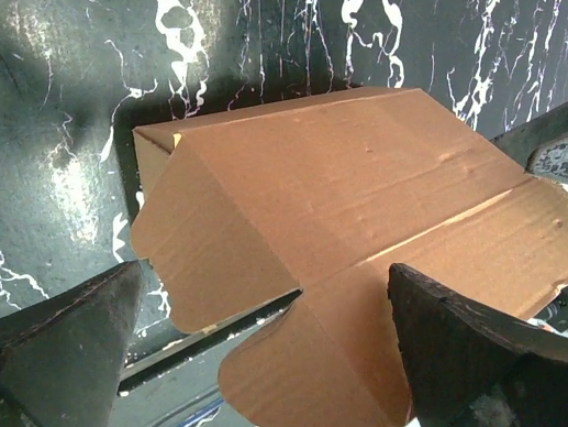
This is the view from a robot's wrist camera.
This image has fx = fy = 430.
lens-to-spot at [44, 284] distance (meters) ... 0.22
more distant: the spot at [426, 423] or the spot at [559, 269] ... spot at [559, 269]
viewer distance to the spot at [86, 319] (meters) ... 0.10
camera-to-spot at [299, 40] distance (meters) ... 0.27
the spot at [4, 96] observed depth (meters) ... 0.18
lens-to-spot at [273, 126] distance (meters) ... 0.21
